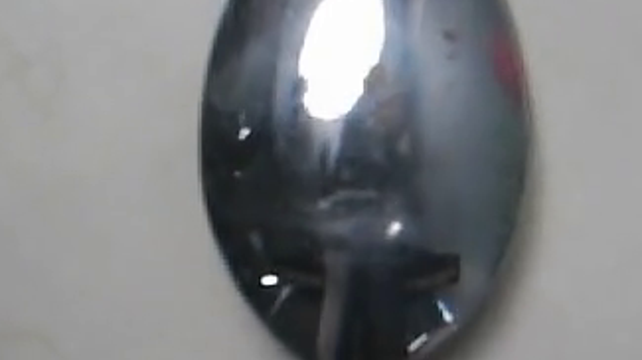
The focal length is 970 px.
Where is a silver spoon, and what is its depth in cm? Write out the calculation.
Location: (366, 105)
Edge pixels: (217, 242), (492, 284)
Size in pixels = sqrt((492 - 217)**2 + (284 - 242)**2) = 278 px
Physical size ~ 3.3 cm
Depth = focal length * physical size / size in pixels = 970 * 3.3 / 278 = 11.5 cm
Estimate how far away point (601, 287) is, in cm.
12.4
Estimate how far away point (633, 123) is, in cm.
12.1
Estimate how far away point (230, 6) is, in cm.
11.8
